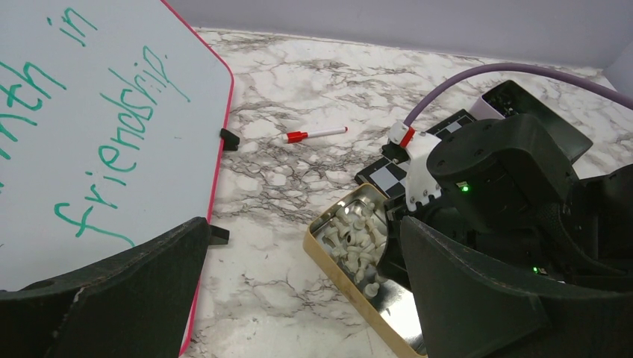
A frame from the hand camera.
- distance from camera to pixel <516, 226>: 8.3 inches
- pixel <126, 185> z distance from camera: 12.2 inches
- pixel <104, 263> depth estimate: 3.6 inches
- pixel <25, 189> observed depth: 9.4 inches
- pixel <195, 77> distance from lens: 17.4 inches
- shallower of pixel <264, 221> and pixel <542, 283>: pixel <542, 283>
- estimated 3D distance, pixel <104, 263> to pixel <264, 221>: 13.4 inches
